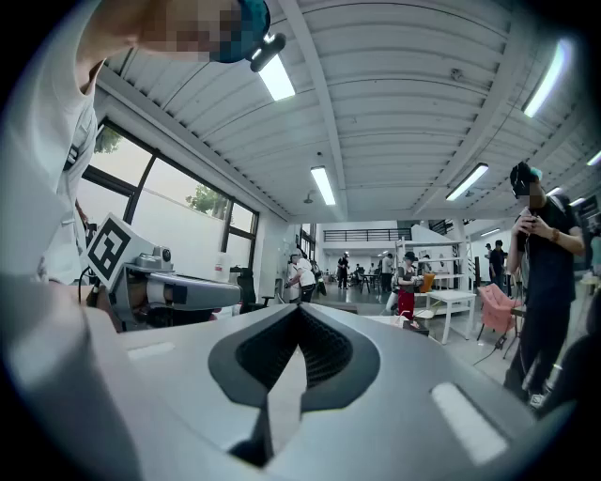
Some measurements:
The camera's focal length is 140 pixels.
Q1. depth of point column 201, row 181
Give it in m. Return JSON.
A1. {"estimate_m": 2.16}

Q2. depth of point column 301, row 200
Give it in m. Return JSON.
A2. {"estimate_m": 3.56}

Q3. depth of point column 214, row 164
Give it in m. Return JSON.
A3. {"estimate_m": 1.93}

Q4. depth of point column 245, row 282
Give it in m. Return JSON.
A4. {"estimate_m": 2.22}

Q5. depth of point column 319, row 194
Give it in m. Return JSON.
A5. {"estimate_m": 3.21}

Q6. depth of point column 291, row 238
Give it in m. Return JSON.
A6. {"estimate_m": 4.74}

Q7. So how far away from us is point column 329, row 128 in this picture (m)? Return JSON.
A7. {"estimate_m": 1.34}

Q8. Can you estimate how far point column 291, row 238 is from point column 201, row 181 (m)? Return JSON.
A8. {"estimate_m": 3.16}

